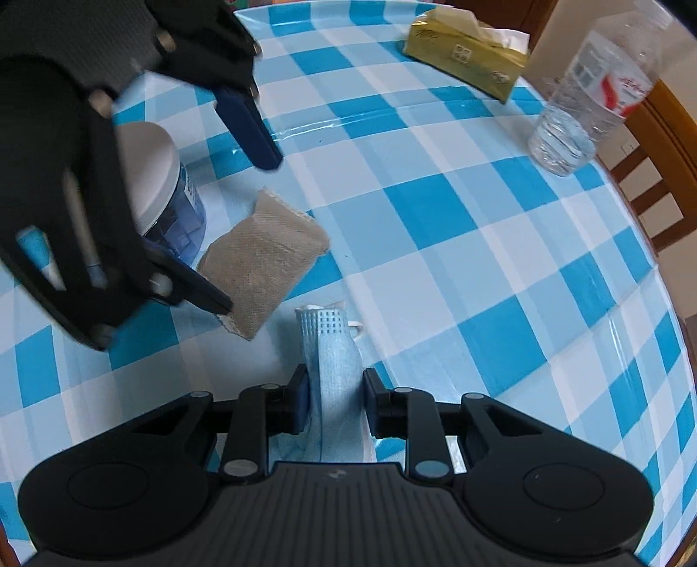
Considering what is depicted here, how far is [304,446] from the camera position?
134mm

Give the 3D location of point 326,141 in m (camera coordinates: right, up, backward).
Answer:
(-0.010, 0.125, -0.239)

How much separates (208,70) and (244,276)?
0.12 m

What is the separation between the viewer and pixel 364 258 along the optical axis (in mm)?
208

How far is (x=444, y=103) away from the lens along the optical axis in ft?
0.88

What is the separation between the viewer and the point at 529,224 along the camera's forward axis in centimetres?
22.9

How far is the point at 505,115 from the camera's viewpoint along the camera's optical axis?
274 mm

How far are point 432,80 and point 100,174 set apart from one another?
0.34 meters

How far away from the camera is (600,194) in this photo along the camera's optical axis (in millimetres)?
254

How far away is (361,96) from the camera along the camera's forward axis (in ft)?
0.86

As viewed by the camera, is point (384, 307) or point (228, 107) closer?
point (228, 107)

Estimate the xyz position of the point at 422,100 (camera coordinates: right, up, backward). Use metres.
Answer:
(0.082, 0.193, -0.267)

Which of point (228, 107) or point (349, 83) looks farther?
point (349, 83)

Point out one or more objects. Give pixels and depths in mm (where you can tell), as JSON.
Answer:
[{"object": "beige cloth", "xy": [265, 257]}, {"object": "light blue face mask", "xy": [333, 362], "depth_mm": 132}, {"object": "white-lidded blue jar", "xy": [161, 188], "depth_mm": 139}]

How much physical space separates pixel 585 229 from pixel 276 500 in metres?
0.32

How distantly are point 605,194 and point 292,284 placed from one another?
348 mm

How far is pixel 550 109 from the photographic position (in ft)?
0.70

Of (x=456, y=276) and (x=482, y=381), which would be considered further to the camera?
(x=456, y=276)
